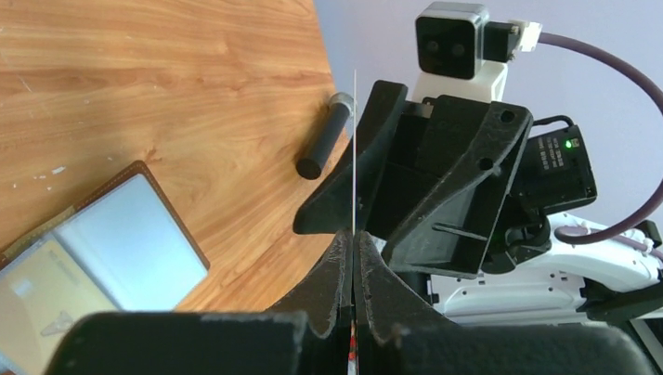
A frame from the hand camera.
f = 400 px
From the lens, the spot at (125, 302) is about 268 mm away.
The spot at (287, 231) sits deeper in the scene than the spot at (20, 32), by 258 mm.
Of the spot at (397, 160) and the spot at (579, 292), the more distant from the viewpoint is the spot at (579, 292).
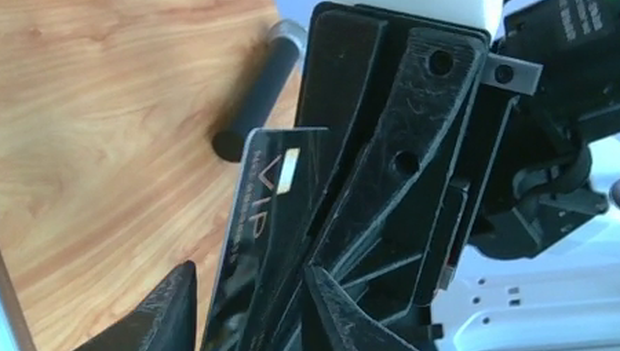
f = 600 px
From the lens, the spot at (234, 342) is about 168 mm away.
Of the spot at (358, 277) and the spot at (159, 209), the more distant from the viewpoint is the spot at (159, 209).
